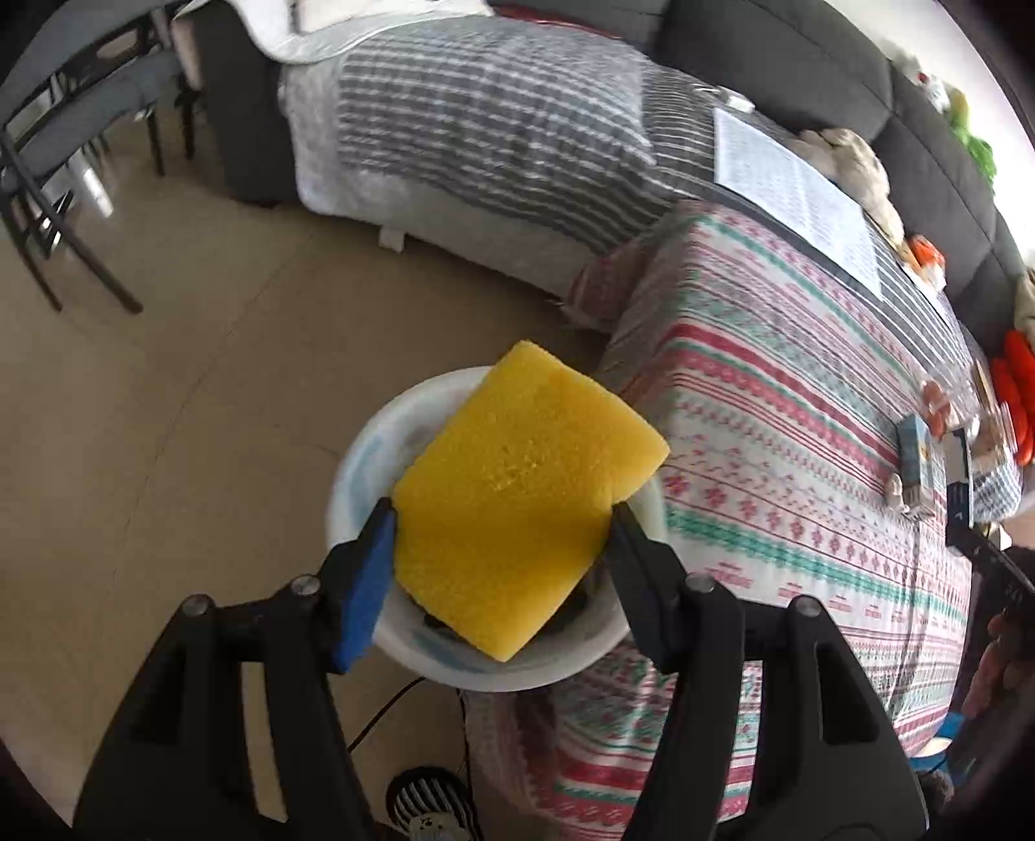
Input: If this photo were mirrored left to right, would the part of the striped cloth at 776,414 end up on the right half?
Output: no
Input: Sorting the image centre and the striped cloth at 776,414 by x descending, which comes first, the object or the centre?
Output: the object
